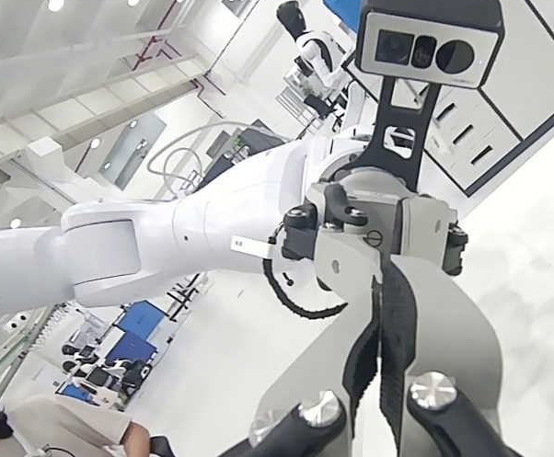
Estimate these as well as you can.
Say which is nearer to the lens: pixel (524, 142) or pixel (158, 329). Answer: Pixel (524, 142)
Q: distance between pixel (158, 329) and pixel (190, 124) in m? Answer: 2.7 m
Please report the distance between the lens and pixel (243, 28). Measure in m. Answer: 5.9 m
